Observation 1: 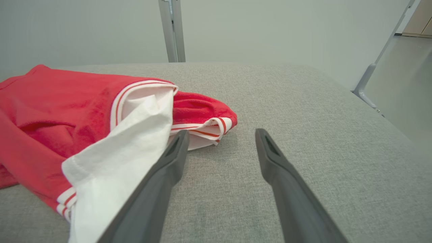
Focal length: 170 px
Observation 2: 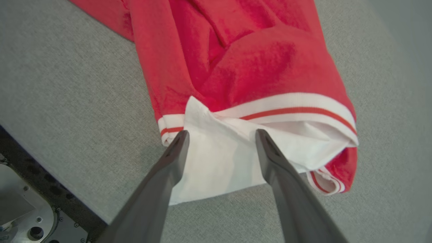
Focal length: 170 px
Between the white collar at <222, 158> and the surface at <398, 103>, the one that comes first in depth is the white collar at <222, 158>.
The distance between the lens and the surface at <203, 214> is 16 centimetres.
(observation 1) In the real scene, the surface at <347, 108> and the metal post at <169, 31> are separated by 64 centimetres, point to point.
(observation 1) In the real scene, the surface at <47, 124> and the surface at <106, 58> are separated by 64 centimetres, point to point.
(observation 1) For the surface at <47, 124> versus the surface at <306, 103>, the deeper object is the surface at <306, 103>.
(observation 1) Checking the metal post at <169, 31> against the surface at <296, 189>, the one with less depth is the surface at <296, 189>.
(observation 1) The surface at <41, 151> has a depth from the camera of 14 centimetres.
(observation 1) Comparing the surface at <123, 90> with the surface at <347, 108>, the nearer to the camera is the surface at <123, 90>.
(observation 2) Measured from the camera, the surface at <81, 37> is 14 centimetres away.
